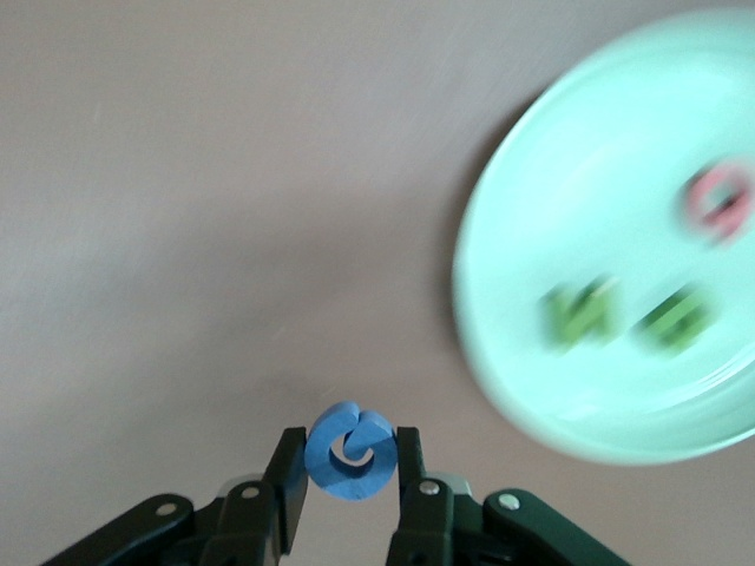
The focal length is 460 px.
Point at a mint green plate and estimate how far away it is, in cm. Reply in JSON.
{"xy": [555, 271], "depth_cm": 22.4}
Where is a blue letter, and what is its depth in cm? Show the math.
Pixel: (350, 451)
Edge pixels: (332, 495), (371, 412)
Size in the image = sqrt((371 - 332)^2 + (495 - 412)^2) = 92 px
Physical size ≈ 3.2 cm
Depth = focal length * physical size / size in the image = 460 * 3.2 / 92 = 16.0 cm
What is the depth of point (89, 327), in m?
0.232
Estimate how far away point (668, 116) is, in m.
0.207
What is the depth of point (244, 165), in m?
0.214
